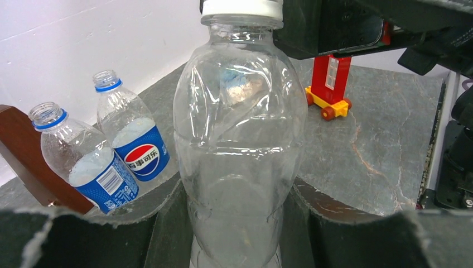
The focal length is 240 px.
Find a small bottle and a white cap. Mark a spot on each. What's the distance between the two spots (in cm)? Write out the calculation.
Small bottle: pixel (125, 121), depth ≈ 31.6 cm
White cap: pixel (271, 12), depth ≈ 8.9 cm
Gap across the image ≈ 16.5 cm
Depth gap = 31.6 - 8.9 = 22.7 cm
Straight-line distance = √(gap across the image² + depth gap²) = √(16.5² + 22.7²) = 28.1 cm
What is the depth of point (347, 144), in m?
0.45
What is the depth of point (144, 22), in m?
0.69
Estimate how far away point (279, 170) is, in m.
0.09
